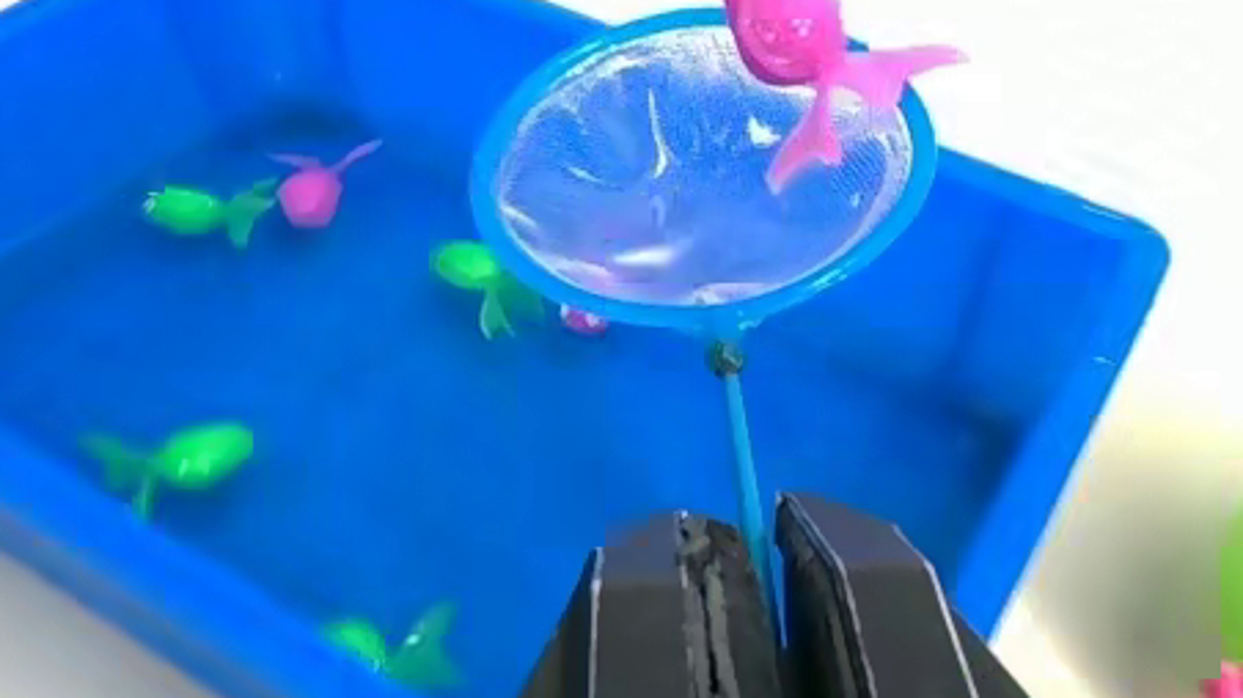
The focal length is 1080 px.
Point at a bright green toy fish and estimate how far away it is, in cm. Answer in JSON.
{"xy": [202, 454], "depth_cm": 27.1}
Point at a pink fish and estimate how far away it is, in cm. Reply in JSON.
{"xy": [782, 9], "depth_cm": 17.4}
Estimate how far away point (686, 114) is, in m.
0.179
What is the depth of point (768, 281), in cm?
16.3
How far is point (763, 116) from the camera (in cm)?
17.6
